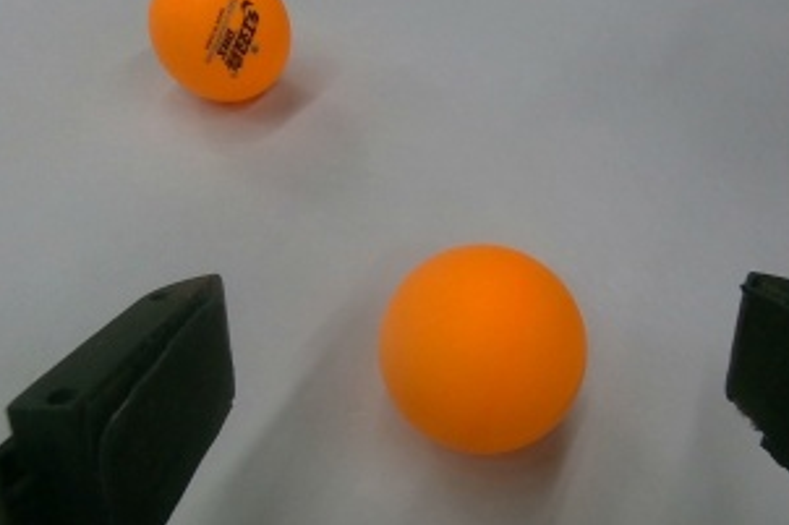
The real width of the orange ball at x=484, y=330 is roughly 0.04m.
